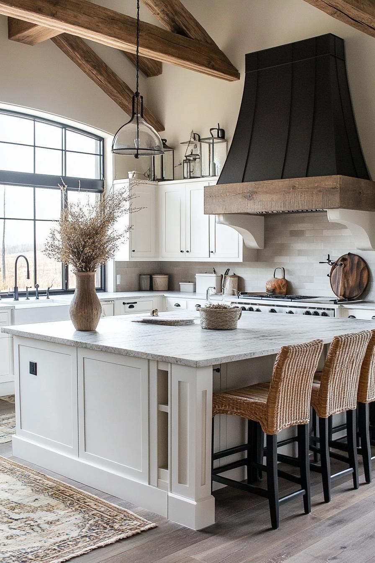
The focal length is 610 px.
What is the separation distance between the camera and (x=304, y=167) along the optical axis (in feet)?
19.3

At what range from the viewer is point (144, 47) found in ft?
19.3

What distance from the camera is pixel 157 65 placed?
782 centimetres

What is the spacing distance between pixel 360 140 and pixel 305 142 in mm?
627

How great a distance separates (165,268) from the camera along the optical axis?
322 inches

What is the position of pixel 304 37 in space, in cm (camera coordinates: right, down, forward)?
(123, -258, 646)

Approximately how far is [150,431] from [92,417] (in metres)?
0.51

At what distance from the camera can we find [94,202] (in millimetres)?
7656

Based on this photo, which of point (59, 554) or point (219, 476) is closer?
point (59, 554)

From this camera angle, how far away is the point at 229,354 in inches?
123

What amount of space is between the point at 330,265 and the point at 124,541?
4252mm

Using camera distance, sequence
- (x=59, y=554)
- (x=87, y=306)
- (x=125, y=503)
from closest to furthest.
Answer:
(x=59, y=554), (x=125, y=503), (x=87, y=306)

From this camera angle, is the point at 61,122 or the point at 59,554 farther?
the point at 61,122

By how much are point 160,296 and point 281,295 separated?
1590mm

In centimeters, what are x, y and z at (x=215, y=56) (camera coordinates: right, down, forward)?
(31, -249, 678)

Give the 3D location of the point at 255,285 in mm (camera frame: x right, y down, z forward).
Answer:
(798, 41, 7137)

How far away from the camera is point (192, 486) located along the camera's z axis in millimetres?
3059

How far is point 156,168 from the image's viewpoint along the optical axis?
791cm

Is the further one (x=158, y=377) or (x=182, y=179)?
(x=182, y=179)

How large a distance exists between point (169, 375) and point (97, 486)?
37.3 inches

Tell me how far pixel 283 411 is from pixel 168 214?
4.67 metres

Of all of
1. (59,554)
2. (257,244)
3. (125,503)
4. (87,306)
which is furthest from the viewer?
(257,244)

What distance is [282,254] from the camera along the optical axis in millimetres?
6895
